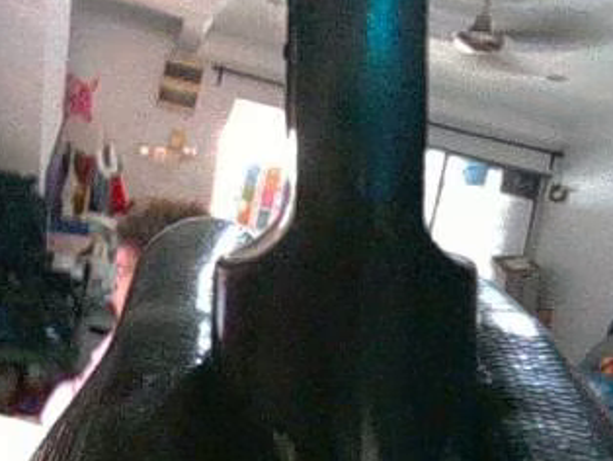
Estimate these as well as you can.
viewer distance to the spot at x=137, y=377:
6.4 cm
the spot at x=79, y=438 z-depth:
6.0 cm
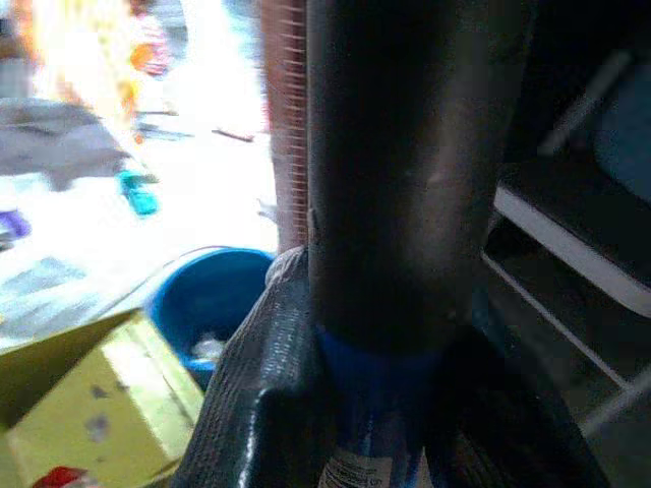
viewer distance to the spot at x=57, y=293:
104.1 cm
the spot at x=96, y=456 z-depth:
53.0 cm
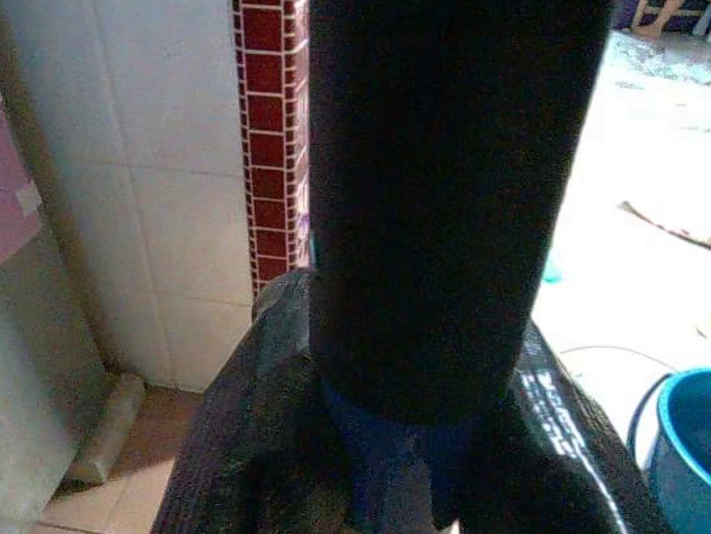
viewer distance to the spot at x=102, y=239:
84.2 cm
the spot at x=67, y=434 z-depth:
81.7 cm
